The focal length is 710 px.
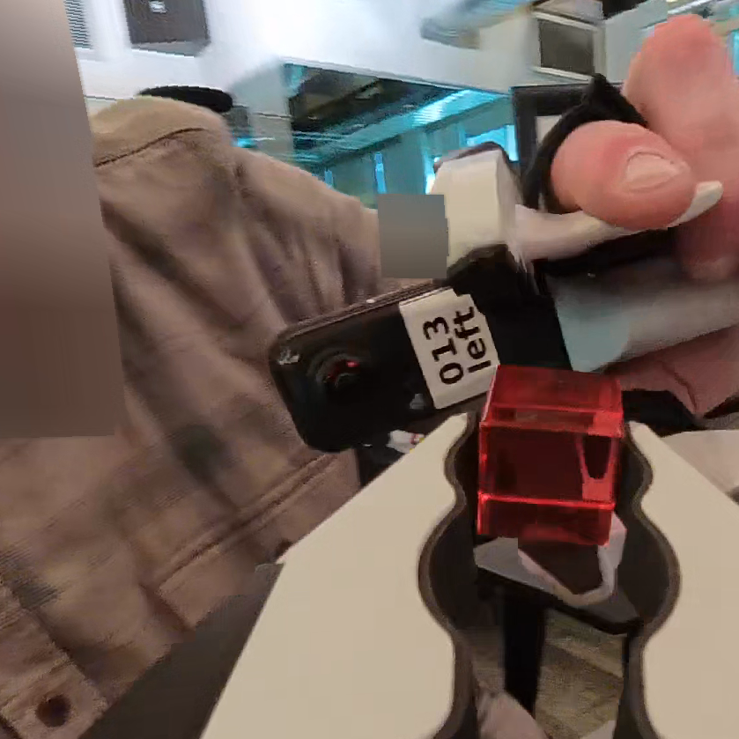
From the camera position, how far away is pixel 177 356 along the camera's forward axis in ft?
1.225

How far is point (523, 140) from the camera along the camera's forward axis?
2.373 ft

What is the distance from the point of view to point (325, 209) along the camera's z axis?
0.443m

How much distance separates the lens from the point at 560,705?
1.620 m

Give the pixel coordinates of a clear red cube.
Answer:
(548, 458)

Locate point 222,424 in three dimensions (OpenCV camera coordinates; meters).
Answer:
(-0.065, 0.030, 0.373)

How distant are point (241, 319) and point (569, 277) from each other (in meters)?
0.238

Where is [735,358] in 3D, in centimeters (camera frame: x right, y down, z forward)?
(10.9, -0.4, 19.5)

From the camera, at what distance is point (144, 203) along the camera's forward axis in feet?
1.288

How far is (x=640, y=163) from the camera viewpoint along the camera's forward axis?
0.453 feet

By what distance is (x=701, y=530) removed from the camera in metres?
0.089

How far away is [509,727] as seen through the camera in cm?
49.0
